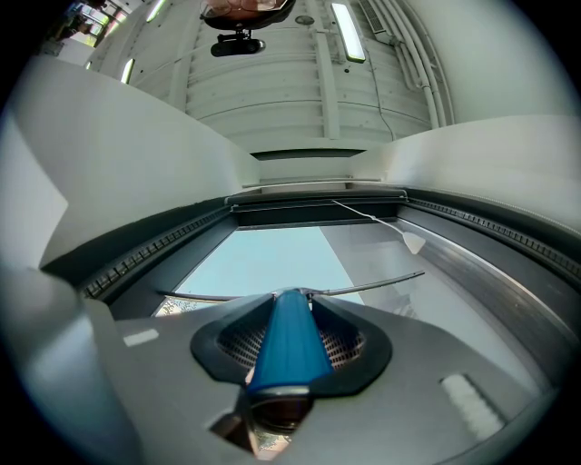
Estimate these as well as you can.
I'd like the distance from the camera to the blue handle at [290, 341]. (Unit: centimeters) roughly 6.7 cm
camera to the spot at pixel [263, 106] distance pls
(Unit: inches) roughly 45.5 in
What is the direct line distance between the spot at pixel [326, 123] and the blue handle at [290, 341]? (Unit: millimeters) roughly 1551 mm
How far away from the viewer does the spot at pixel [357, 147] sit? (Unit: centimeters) roughly 113.3 cm
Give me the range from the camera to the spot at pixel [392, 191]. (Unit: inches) roughly 18.1 in
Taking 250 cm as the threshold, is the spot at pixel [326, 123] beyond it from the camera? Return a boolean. false
